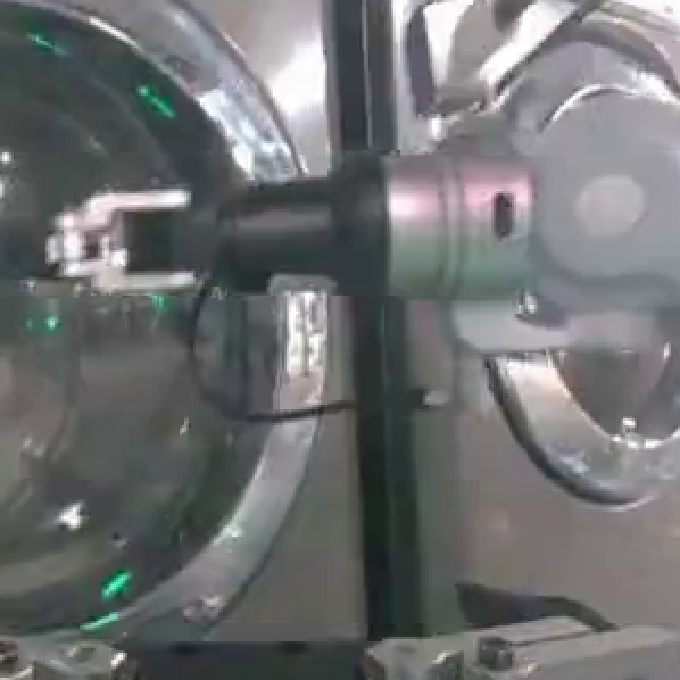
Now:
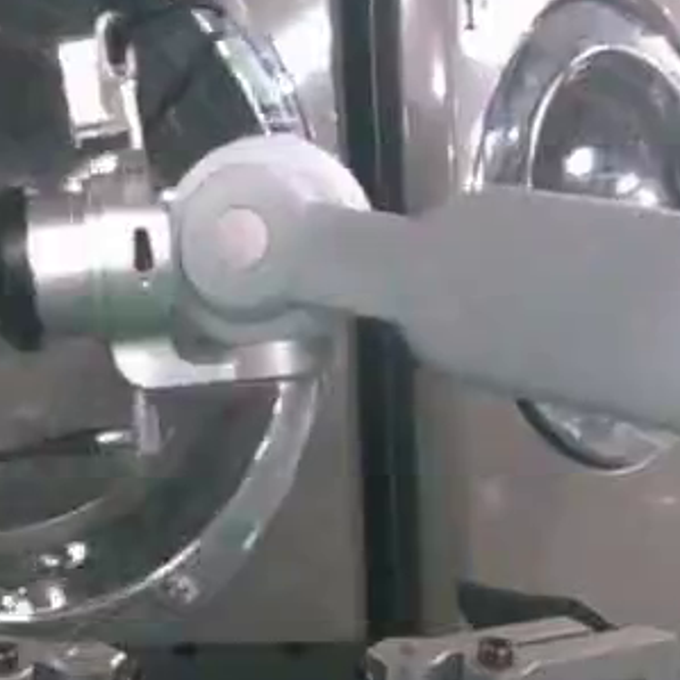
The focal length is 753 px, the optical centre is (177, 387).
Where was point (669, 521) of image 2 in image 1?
[677, 557]
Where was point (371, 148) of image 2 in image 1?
hidden
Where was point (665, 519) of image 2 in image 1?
[672, 554]
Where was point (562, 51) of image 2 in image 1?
[558, 90]
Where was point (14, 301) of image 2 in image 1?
moved
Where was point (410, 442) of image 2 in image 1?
[410, 478]
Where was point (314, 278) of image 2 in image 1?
moved
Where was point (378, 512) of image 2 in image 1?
[379, 549]
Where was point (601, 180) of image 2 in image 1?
hidden
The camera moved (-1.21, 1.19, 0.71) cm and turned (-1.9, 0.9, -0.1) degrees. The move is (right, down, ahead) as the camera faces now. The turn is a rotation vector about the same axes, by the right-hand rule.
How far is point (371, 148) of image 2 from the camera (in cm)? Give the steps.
Match in image 1: hidden, so can't triangulate
Estimated depth ≈ 75.6 cm
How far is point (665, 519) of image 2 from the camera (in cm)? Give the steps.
Match in image 1: (672, 554)
Lens distortion: small
With the camera's turn undone = (672, 554) rotated by (1.9, -0.9, 0.1) degrees = (652, 527)
Disparity in x = 652 − 665 = -13 px
Pixels from centre = 652 − 177 = 475 px
Depth = (focal length × move right − pixels from centre × move ahead) / disparity = (753 × (-1.21) − 475 × 0.71) / (-13) = (-911.13 − 337.25) / (-13) = -1248.38 / (-13) = 96.0 cm
